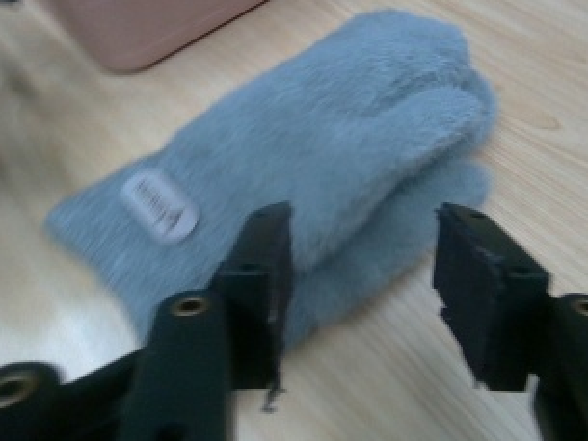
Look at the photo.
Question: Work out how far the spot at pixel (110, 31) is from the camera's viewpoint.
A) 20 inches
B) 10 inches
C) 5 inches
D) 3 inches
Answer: B

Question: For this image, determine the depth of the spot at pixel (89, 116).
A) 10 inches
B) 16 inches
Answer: A

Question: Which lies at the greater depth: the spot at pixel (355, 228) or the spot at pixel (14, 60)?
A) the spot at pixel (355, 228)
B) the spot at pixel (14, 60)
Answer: B

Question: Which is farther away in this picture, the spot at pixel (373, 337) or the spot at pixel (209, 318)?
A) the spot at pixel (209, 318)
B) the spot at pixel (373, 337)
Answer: B

